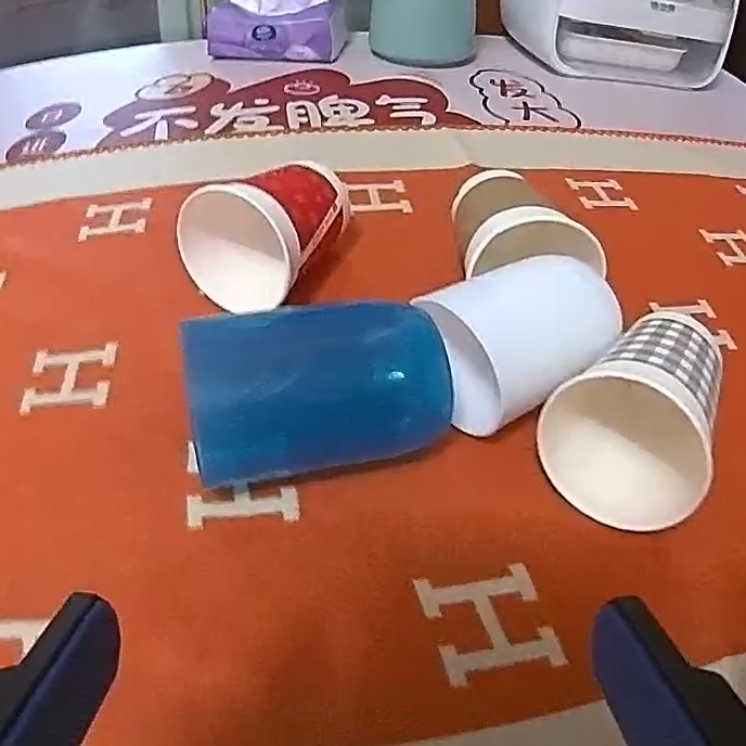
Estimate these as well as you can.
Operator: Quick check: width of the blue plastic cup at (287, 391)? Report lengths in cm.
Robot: around 6.5cm
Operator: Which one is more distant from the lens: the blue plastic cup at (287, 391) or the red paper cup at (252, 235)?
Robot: the red paper cup
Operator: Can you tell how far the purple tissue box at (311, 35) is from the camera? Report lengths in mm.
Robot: around 604mm
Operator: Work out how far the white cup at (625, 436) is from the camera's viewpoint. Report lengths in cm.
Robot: around 26.5cm
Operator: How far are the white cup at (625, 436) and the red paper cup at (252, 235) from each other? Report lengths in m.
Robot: around 0.201m
